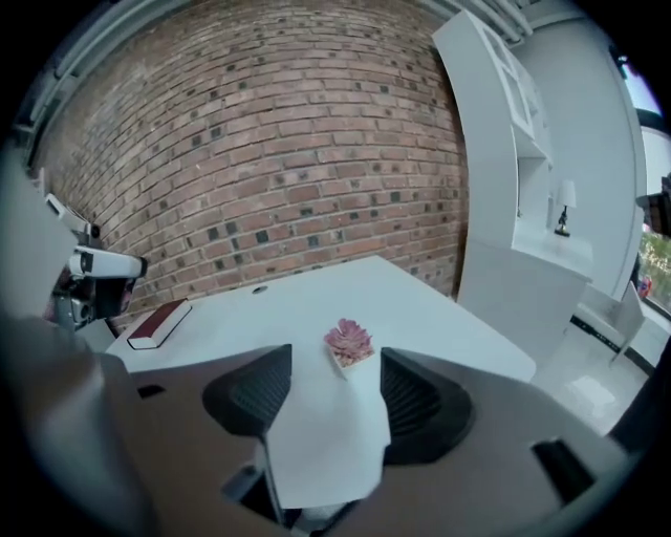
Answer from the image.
Give the depth of the spot at 450,337 relative to the camera.
Approx. 24.0 centimeters.

Estimate the distance that separates the spot at 297,210 and the spot at 461,144.
Approx. 90.3 centimeters.

how far away is the spot at 461,144 from the camera in this shot
Approx. 56.5 centimeters.

Where along the depth axis is the spot at 222,327, counting from the camera?
Approx. 36.1 centimeters.

